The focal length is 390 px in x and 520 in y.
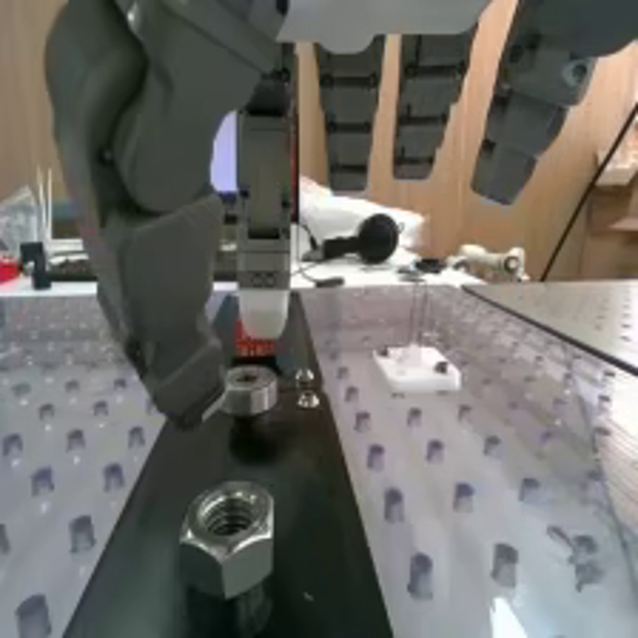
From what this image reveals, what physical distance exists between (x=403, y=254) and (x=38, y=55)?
241.9cm

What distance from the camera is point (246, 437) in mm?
146

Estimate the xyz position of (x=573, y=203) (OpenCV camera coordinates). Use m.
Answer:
(1.844, -0.631, 2.846)

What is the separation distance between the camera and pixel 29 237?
1016 millimetres

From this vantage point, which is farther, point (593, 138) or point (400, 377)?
point (593, 138)

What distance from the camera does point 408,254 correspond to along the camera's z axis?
1.15 metres

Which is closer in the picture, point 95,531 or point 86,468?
point 95,531

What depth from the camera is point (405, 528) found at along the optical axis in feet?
0.39

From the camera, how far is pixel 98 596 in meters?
0.09

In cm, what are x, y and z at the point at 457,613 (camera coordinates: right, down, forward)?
(3.2, 5.4, 9.3)

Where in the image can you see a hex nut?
(229, 539)

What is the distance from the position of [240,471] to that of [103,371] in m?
0.14

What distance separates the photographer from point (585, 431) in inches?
6.52

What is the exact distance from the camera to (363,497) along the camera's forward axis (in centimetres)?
13.0

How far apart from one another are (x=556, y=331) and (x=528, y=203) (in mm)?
2866

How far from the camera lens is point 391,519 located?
12.1cm

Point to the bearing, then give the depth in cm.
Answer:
(249, 388), 14.1 cm

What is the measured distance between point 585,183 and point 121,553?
346.8 cm

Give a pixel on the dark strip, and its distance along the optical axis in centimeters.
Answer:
(328, 571), 9.3 centimeters

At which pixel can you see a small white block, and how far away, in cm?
(417, 371), 20.2 cm
